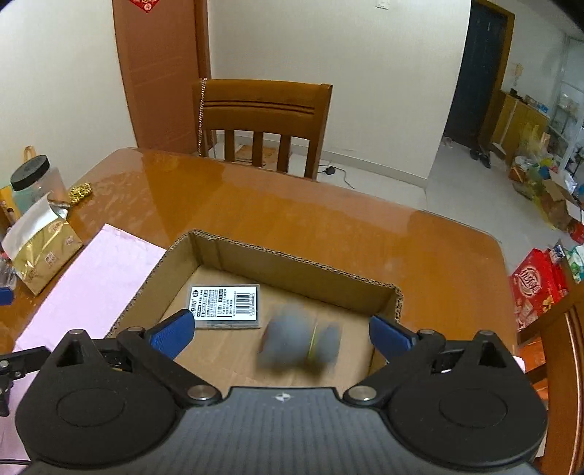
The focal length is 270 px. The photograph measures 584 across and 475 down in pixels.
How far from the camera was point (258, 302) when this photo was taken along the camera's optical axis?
0.30 metres

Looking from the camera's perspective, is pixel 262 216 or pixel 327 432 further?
pixel 262 216

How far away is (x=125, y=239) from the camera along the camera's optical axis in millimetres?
390

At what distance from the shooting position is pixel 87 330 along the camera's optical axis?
0.928 feet

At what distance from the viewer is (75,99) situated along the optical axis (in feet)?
2.74

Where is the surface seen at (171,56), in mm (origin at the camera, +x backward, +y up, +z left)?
(-1343, 1286, 749)

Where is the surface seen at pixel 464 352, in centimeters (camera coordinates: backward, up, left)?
(-7.0, -3.3, -5.9)

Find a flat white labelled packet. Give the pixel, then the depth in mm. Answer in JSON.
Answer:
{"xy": [226, 306], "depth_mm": 297}

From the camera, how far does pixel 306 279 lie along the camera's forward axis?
29.8 cm

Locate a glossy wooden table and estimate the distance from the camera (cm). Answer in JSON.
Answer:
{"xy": [292, 212], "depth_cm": 44.4}

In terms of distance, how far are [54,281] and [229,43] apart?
1981mm

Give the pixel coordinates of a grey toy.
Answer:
(299,344)

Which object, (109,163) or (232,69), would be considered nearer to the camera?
(109,163)

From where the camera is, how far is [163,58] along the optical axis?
50.84 inches

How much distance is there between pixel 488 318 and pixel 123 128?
1696 mm

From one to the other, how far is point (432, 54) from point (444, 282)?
1644 millimetres

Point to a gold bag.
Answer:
[43,256]

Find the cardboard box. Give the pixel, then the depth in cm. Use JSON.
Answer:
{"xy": [292, 261], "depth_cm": 28.7}

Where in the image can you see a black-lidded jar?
(34, 183)

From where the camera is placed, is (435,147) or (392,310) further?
(435,147)

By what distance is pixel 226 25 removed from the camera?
1421 mm

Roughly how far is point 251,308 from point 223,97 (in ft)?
2.03

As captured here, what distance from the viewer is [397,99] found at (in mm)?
1497
